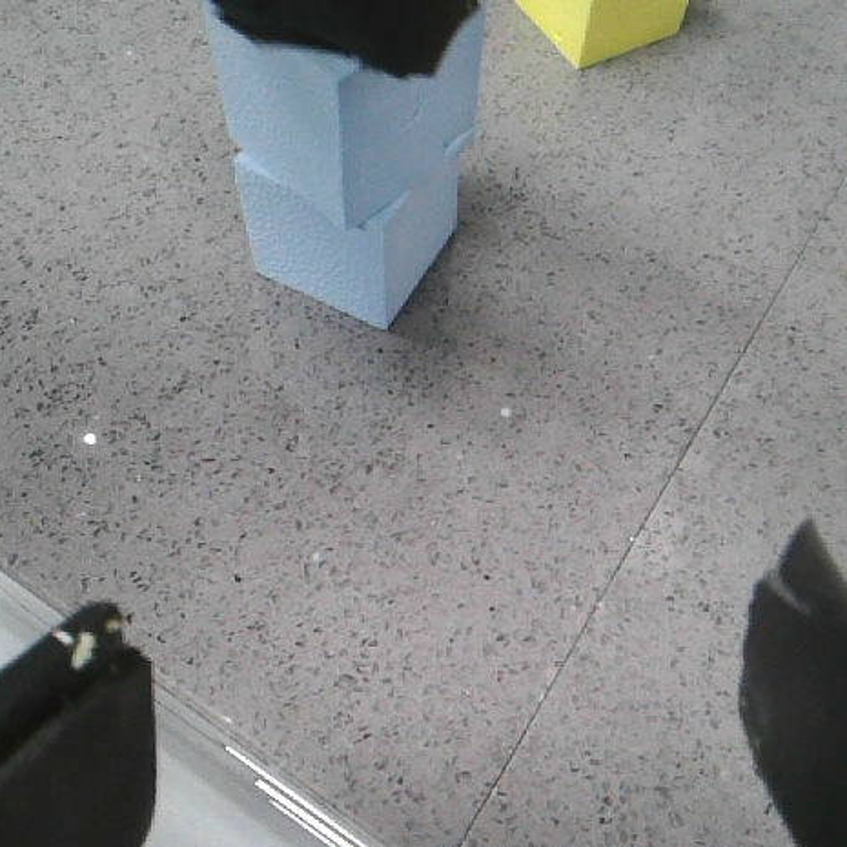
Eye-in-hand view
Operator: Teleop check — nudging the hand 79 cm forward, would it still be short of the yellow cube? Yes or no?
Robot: no
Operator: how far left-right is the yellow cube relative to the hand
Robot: My estimate is 7.2 cm to the right.
